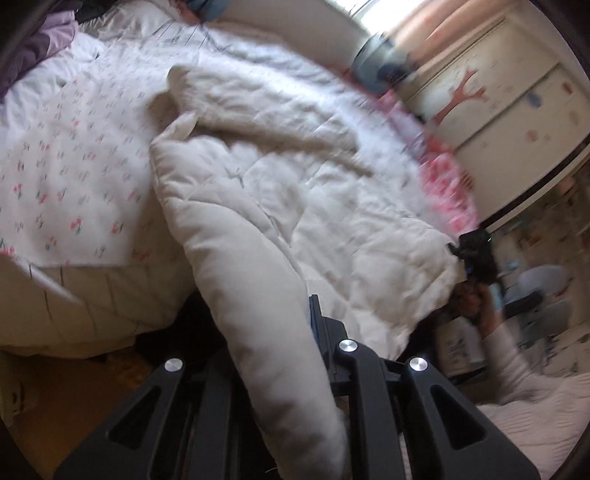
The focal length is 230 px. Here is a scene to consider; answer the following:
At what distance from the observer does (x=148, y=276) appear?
0.18 m

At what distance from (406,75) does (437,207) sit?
46.21 inches

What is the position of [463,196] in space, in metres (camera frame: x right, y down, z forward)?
(0.969, -0.294, 1.020)

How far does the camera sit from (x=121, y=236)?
15.1 cm

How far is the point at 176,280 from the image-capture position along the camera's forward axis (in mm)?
208

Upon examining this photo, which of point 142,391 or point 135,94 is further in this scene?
point 135,94

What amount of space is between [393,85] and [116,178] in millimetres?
1844

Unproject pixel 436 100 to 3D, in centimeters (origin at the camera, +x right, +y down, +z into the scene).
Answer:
(113.6, -117.4, 126.5)

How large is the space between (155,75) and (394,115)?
1.16 meters

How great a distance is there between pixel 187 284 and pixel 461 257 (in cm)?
42.4

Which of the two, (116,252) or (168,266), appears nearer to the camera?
(116,252)

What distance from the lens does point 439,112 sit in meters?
1.28

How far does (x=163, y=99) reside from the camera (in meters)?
0.26

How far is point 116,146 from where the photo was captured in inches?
6.73

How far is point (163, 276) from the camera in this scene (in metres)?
0.20

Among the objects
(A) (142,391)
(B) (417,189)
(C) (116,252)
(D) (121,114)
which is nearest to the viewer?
(A) (142,391)

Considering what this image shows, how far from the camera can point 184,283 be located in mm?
216

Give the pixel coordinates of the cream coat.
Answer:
(295, 206)
